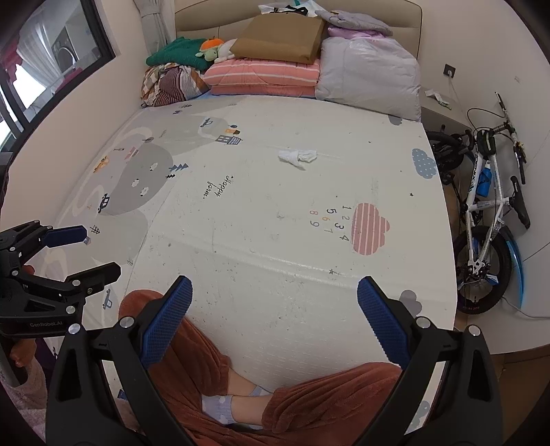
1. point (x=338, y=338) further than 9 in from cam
Yes
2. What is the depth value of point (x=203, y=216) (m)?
0.592 m
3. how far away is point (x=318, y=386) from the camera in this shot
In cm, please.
29.3 cm
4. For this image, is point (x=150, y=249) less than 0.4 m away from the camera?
No
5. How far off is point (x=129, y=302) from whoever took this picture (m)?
0.353 m
